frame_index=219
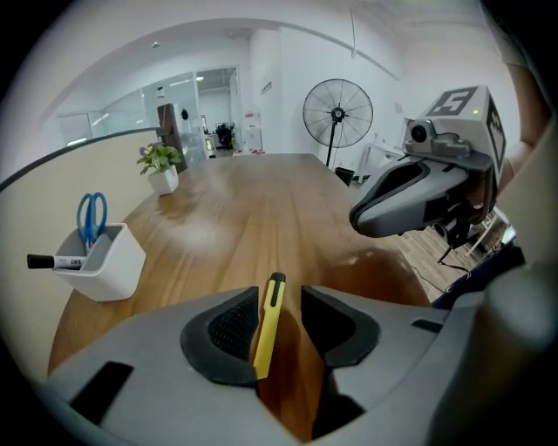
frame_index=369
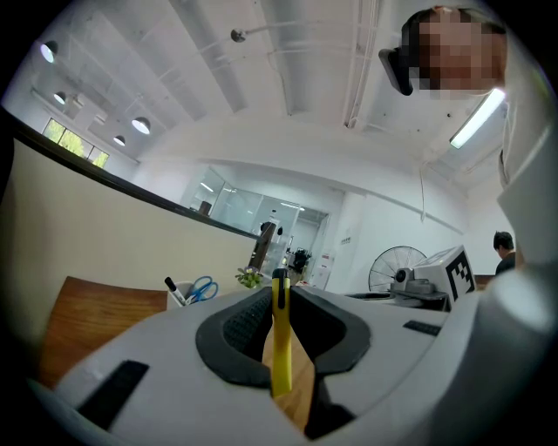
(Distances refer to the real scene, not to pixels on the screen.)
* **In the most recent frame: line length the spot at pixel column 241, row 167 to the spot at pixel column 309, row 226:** 132.7 inches
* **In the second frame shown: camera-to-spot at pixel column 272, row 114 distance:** 93.3 inches
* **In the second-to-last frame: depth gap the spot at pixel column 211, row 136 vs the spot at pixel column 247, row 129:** 77.6 inches
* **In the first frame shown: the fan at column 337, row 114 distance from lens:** 44.8 inches
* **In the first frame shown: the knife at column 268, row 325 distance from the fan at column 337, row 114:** 69.9 inches
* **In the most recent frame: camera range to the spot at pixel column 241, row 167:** 94.1 inches
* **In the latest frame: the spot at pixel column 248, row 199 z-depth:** 164.1 inches
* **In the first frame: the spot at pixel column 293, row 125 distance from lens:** 53.9 inches
